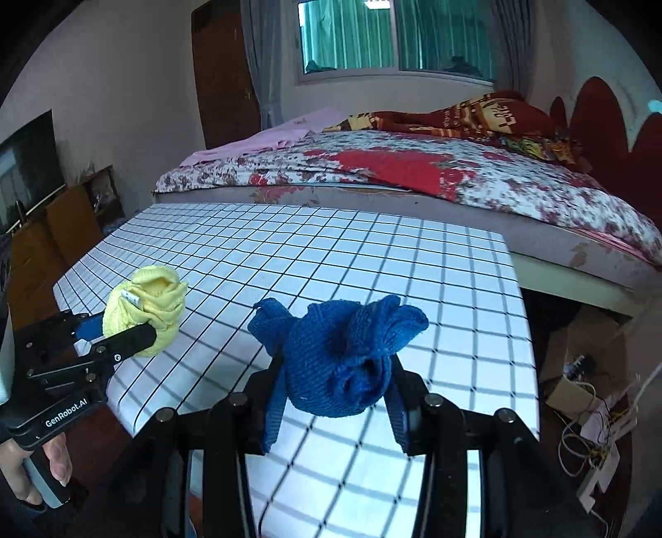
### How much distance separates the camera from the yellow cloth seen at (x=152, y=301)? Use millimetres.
138 millimetres.

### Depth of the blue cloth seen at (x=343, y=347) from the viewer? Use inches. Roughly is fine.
It's about 4 inches away.

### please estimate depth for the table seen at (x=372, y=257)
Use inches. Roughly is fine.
Around 15 inches.

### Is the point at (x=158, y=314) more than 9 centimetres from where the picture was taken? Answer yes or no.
yes

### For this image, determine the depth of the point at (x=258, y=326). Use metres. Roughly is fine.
Around 0.14 metres.

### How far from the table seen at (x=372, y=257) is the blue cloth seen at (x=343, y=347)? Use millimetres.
Best guess: 304 millimetres.

